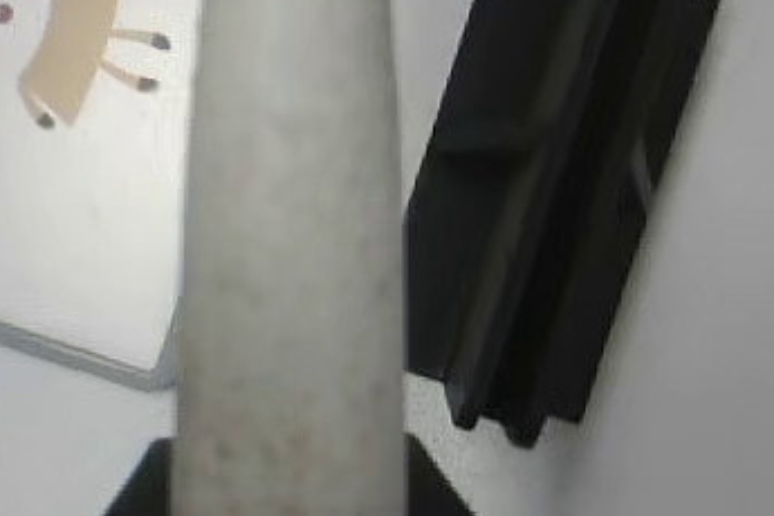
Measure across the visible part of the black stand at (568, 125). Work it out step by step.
Actual size ≈ 7.7 cm
Edges: (446, 87), (666, 157)
Apparent size = sqrt((666 - 446)^2 + (157 - 87)^2) = 231 px
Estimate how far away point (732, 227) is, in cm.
36.9
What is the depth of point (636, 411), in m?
0.375
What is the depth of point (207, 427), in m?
0.082
